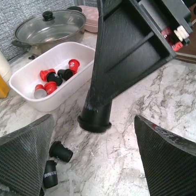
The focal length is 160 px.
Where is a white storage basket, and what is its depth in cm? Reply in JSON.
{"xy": [25, 83], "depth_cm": 47.6}
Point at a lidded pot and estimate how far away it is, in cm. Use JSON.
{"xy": [49, 26], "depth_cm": 64.9}
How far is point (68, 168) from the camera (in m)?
0.32
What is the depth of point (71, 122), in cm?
39.2
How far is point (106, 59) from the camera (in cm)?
14.1
